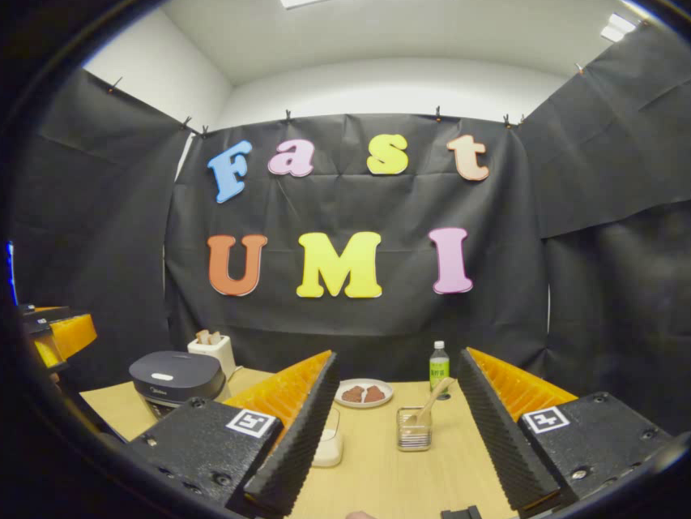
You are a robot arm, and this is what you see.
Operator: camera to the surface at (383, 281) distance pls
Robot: Roughly 42.2 inches
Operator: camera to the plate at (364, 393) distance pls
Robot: Roughly 30.2 inches
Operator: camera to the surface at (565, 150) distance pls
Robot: Roughly 27.2 inches
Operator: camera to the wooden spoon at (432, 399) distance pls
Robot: Roughly 19.1 inches
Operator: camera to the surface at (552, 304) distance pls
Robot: Roughly 33.2 inches
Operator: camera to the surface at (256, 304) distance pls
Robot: Roughly 43.6 inches
